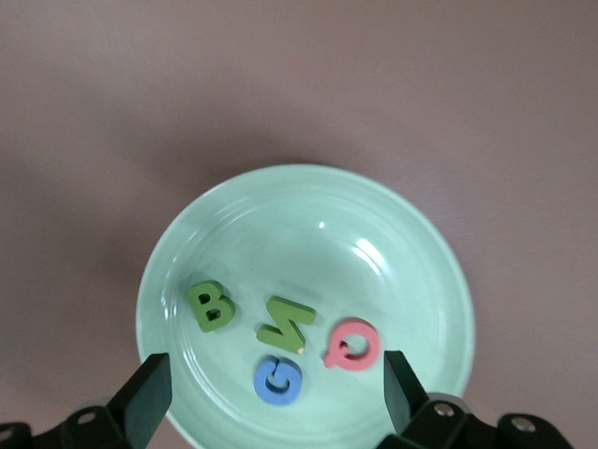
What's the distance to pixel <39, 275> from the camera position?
246mm
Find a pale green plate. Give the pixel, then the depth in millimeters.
<411, 271>, 213mm
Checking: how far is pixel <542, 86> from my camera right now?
209mm
